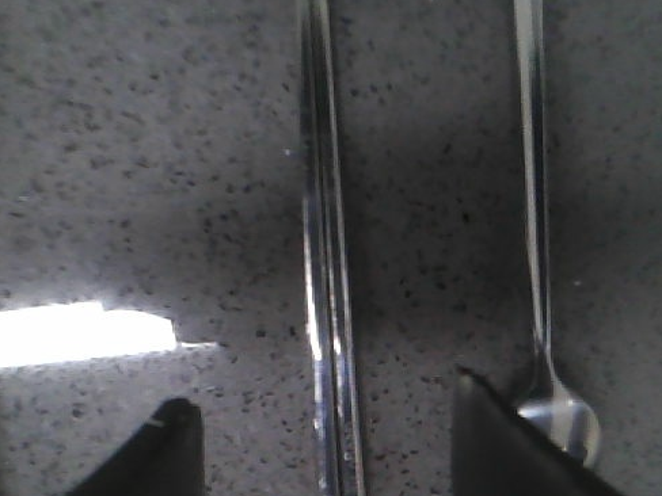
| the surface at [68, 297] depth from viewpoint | 18.0 centimetres. |
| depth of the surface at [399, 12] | 18.1 centimetres. |
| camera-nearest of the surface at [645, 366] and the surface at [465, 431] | The surface at [465, 431]. |
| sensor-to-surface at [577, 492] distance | 8.0 centimetres. |
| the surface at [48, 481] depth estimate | 18.5 centimetres. |
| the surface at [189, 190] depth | 18.0 centimetres. |
